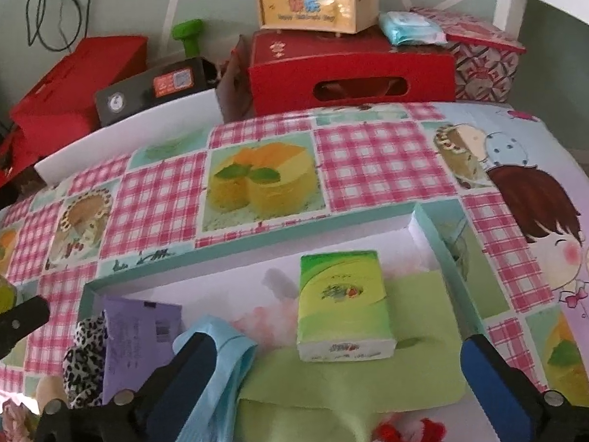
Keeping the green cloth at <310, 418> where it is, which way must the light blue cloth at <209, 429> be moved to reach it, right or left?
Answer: Right.
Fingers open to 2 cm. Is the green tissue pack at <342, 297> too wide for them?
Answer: Yes.
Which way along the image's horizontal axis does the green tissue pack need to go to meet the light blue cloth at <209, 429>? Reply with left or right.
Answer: Left.
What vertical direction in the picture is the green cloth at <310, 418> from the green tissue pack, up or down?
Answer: Down.
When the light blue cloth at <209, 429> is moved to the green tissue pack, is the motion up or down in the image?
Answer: Up.
